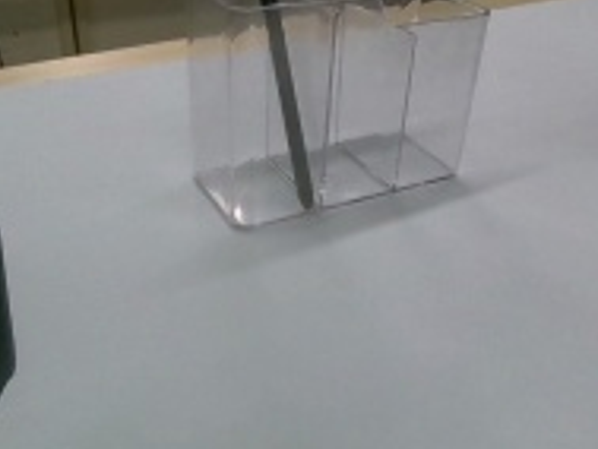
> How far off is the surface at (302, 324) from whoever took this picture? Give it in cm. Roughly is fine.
Estimated at 26 centimetres.
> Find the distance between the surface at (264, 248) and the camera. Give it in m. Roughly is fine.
I'd estimate 0.30 metres.
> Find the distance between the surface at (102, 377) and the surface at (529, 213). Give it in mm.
Somewhere around 209 millimetres.
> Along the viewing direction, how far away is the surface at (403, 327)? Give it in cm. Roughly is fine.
Roughly 26 centimetres.
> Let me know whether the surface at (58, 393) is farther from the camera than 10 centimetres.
Yes.
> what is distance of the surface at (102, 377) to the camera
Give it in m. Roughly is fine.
It's about 0.23 metres away.
